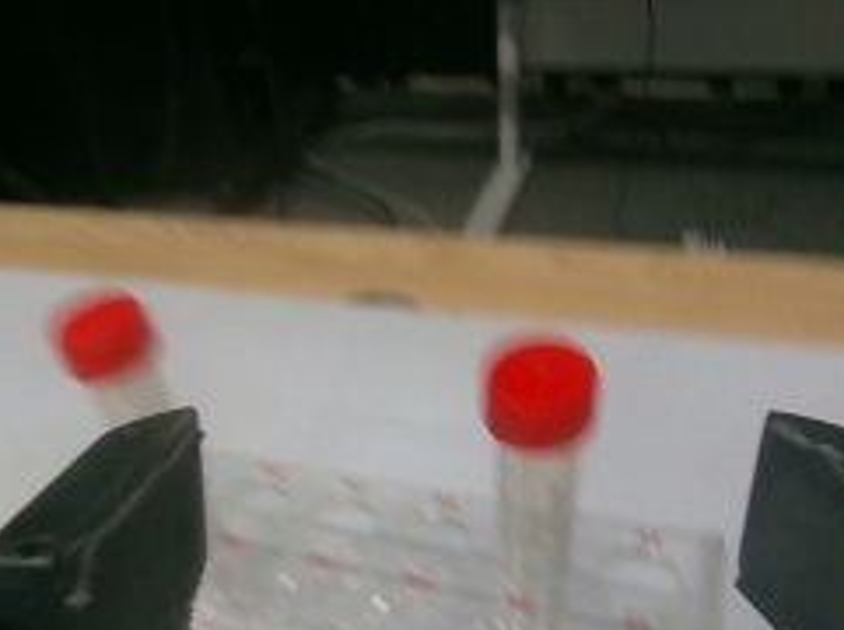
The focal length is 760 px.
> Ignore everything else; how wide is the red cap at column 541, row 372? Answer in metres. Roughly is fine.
Approx. 0.02 metres
